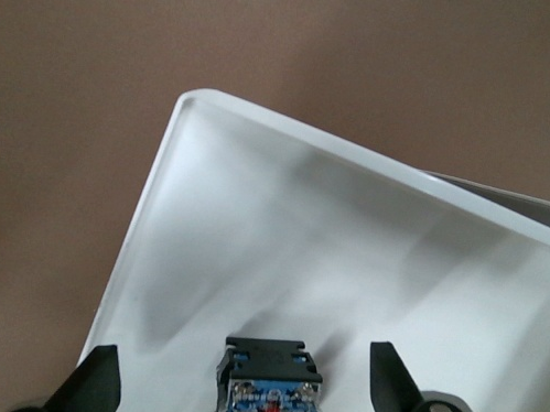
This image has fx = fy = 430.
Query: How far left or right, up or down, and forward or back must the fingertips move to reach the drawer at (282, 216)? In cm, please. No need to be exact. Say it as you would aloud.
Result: two centimetres right, five centimetres up, two centimetres forward
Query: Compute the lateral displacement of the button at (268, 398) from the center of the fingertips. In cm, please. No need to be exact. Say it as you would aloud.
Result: one centimetre right
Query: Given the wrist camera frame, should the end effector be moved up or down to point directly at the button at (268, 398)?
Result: down
